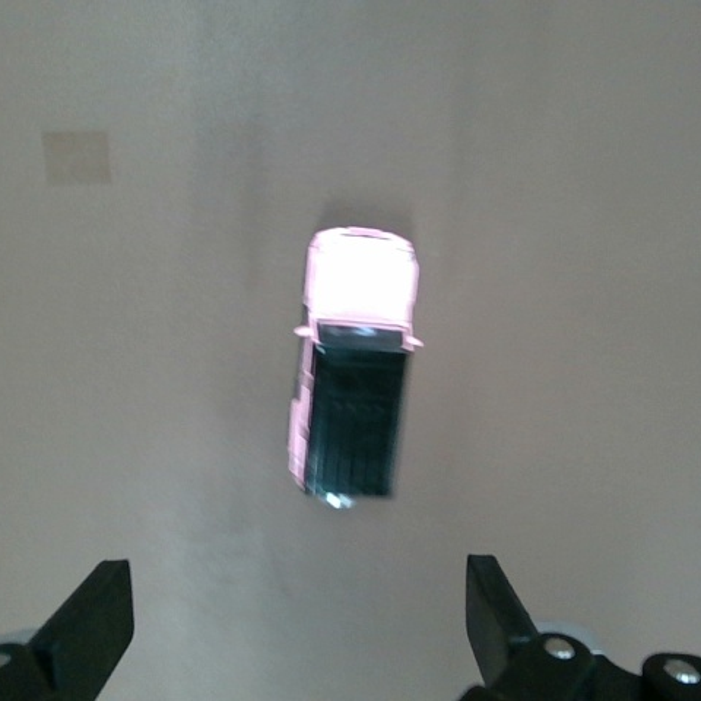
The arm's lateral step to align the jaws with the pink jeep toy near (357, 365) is 0.019 m to the right.
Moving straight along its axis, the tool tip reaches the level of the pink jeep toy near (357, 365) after 0.084 m.
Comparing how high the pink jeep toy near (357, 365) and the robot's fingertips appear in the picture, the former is higher.
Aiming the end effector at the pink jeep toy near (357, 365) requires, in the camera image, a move up.
